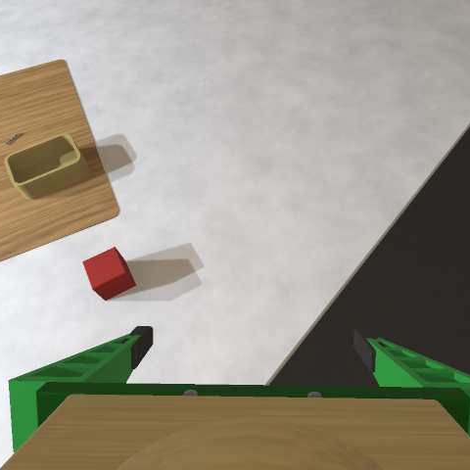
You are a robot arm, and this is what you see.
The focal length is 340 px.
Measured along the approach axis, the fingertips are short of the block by 21.5 cm.
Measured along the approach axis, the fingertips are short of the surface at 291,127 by 40.8 cm.
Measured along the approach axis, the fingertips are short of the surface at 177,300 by 23.5 cm.
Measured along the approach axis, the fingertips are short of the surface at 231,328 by 21.5 cm.
